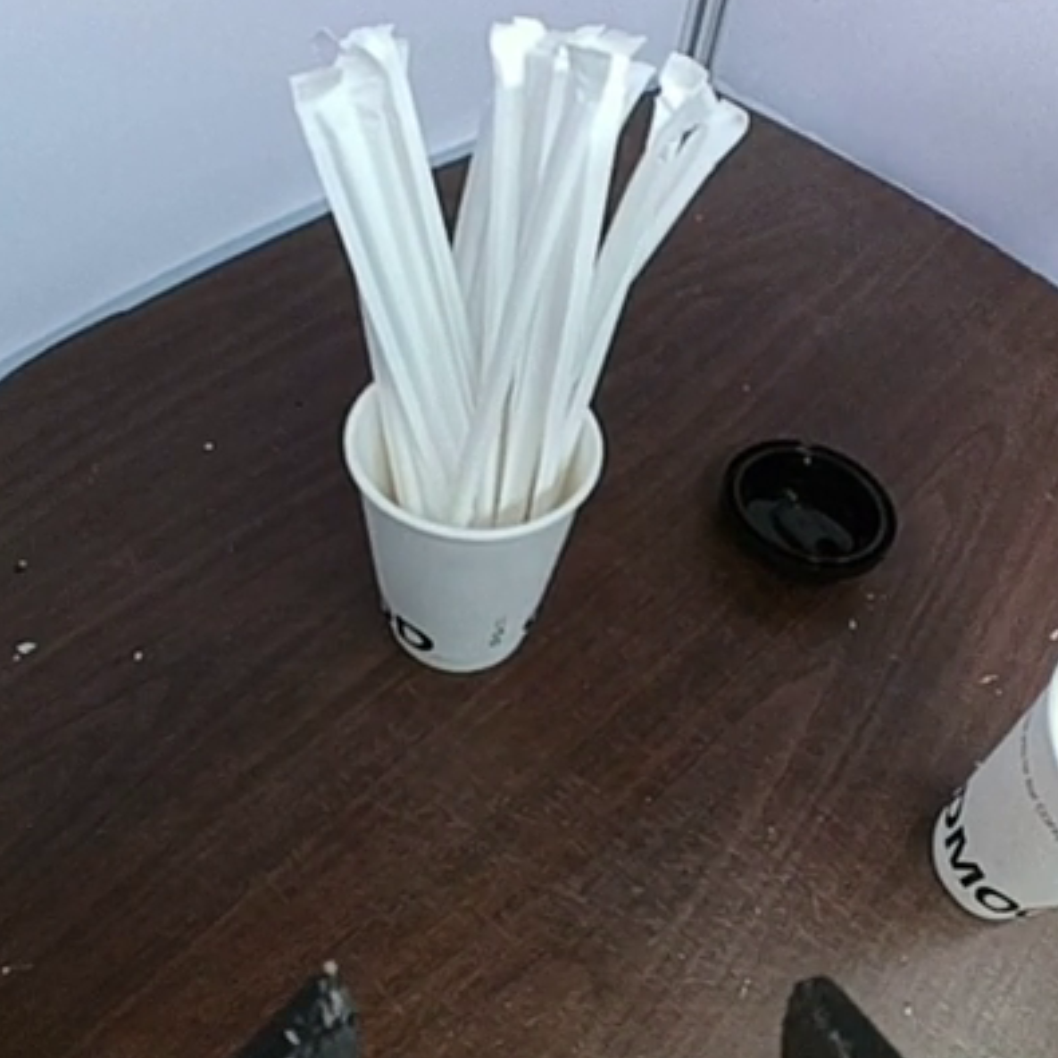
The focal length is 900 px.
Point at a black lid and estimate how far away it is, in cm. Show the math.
Location: (802, 504)
Endpoints: (724, 475), (889, 545)
Size in the image = √((889 − 724)² + (545 − 475)²) = 179 px
Physical size ≈ 8.8 cm
Distance from the camera = focal length × physical size / size in the image = 900 × 8.8 / 179 = 44.2 cm
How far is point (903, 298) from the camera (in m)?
0.598
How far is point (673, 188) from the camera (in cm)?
26.5
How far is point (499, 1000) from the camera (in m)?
0.296
